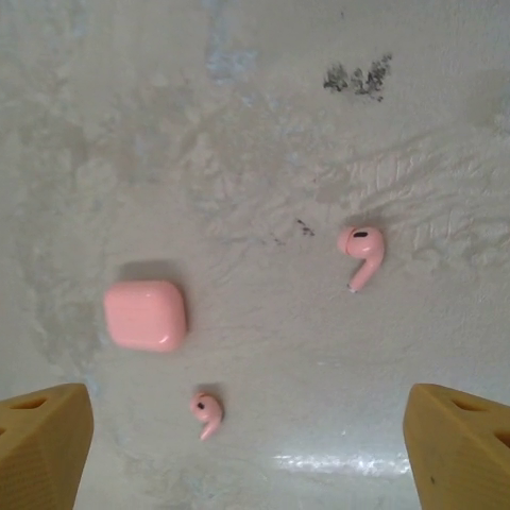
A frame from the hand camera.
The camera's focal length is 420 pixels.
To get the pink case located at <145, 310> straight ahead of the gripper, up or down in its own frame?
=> Move the gripper down.
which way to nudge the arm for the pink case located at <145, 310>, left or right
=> Hmm, left.
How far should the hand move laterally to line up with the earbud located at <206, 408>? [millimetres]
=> 25 mm to the left, approximately.
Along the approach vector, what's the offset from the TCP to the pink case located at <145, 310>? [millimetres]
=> Something like 141 mm.
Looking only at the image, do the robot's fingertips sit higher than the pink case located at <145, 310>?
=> No.
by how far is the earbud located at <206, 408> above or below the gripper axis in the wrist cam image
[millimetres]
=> 122 mm down in the wrist view.
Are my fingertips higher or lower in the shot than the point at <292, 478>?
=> The fingertips are higher in the shot.
